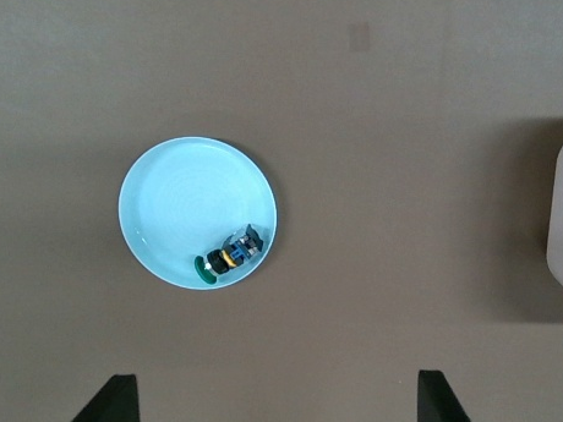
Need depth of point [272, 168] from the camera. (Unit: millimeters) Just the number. 557
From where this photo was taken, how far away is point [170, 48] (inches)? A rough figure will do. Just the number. 21
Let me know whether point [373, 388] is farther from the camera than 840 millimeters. Nope.
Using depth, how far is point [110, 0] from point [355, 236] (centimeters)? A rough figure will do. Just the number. 38
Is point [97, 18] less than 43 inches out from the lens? Yep.
